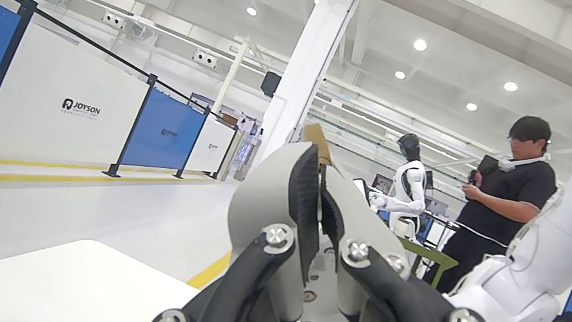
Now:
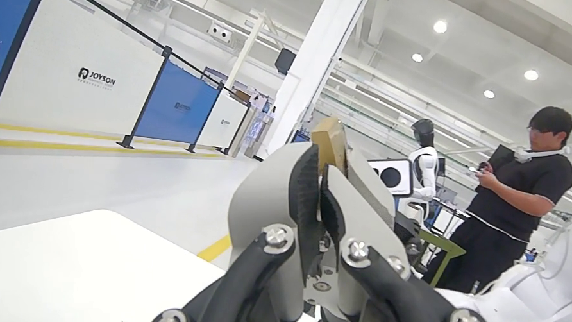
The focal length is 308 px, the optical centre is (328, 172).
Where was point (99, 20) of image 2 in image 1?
[83, 51]
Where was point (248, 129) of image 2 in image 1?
[236, 152]
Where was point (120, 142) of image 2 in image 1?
[106, 171]
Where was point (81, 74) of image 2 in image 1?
[65, 105]
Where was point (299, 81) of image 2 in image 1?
[285, 103]
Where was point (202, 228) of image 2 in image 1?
[192, 254]
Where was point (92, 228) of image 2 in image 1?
[77, 258]
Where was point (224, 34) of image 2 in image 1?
[209, 60]
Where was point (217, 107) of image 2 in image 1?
[204, 132]
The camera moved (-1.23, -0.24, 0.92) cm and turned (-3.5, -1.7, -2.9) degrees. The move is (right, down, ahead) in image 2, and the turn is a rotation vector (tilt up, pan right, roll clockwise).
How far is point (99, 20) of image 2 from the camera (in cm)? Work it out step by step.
Match in image 1: (83, 51)
Lens distortion: too large to triangulate
Depth ≈ 228.3 cm
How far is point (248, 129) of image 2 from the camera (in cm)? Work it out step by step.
Match in image 1: (236, 152)
Lens distortion: small
With the camera's turn undone = (236, 152) rotated by (3.5, 1.7, 2.9) degrees = (247, 129)
Parallax in x = 247 - 248 = -1 px, too small to triangulate
Depth ≈ 567.2 cm
